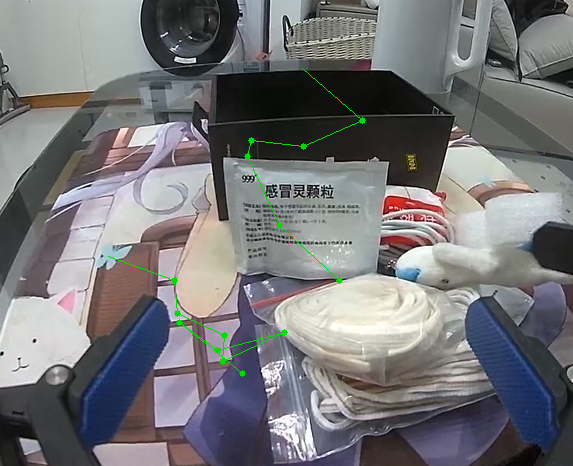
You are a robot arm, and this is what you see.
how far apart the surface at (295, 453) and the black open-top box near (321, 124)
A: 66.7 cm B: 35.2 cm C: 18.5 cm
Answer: C
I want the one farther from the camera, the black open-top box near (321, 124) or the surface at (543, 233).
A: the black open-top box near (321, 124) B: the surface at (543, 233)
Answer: A
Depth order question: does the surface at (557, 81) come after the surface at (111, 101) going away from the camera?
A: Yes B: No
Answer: A
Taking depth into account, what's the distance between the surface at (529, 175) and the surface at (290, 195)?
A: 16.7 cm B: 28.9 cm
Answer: B
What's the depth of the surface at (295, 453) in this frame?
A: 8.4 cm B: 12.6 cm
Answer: B
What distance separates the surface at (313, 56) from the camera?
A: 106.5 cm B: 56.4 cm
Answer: A
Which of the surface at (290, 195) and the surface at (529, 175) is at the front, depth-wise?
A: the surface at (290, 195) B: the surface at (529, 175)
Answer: A
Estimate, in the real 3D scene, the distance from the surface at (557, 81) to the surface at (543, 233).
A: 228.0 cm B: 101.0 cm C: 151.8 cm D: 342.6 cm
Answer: C
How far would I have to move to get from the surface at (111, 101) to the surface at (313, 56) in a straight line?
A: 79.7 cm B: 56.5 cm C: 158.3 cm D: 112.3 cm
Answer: A
